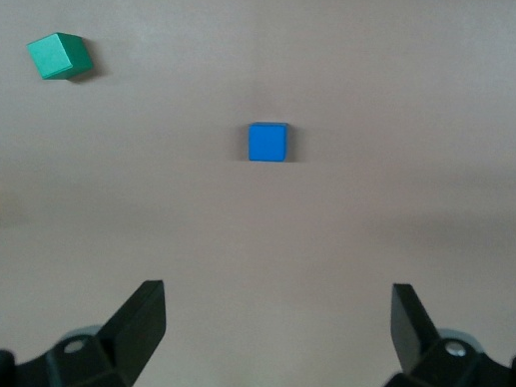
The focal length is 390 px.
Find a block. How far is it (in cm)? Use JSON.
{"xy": [60, 56], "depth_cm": 51.0}
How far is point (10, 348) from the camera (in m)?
0.657
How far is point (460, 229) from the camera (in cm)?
59.4
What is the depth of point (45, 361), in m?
0.104
